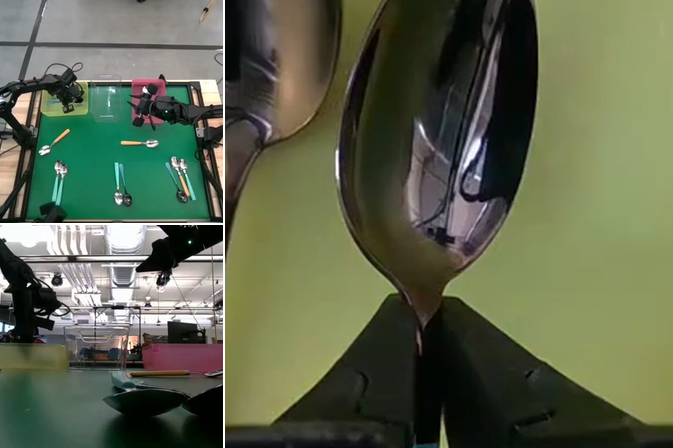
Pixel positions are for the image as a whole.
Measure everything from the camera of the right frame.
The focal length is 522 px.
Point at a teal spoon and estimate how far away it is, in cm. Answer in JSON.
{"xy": [440, 124], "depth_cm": 9.1}
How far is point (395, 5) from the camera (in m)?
0.087
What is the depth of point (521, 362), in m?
0.075
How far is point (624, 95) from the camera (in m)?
0.111
